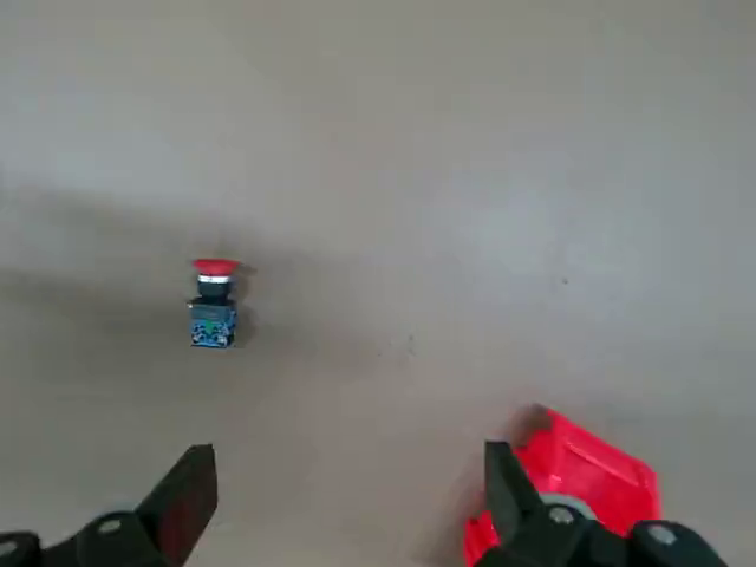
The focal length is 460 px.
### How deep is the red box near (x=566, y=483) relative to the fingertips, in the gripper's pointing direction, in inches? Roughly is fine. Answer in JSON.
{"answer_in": 9}

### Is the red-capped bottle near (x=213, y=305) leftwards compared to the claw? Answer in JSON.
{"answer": true}

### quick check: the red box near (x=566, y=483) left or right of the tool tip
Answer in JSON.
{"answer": "right"}

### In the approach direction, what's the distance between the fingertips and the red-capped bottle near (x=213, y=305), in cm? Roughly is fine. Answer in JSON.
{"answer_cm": 25}

